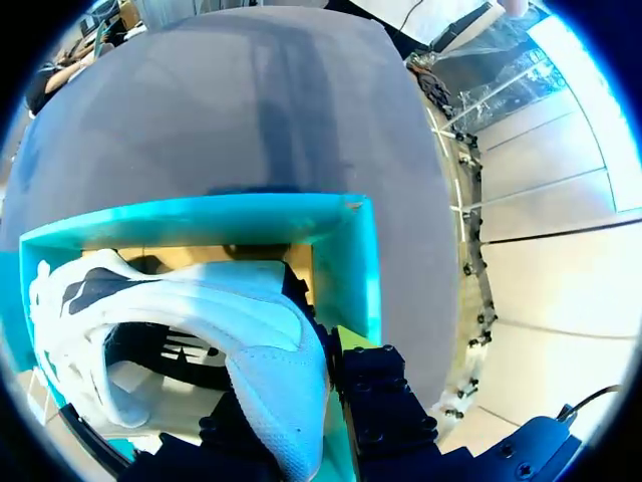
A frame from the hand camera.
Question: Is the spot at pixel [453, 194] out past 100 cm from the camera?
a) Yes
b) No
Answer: a) Yes

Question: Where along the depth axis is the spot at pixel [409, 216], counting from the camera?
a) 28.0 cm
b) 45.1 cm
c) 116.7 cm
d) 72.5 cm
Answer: a) 28.0 cm

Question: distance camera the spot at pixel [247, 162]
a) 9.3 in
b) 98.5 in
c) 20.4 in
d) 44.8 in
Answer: a) 9.3 in

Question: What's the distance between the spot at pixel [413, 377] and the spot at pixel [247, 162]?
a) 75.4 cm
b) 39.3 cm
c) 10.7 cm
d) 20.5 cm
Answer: b) 39.3 cm

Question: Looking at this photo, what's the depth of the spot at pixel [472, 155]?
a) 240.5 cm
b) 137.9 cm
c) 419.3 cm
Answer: b) 137.9 cm

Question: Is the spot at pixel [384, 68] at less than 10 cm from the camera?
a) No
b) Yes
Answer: a) No

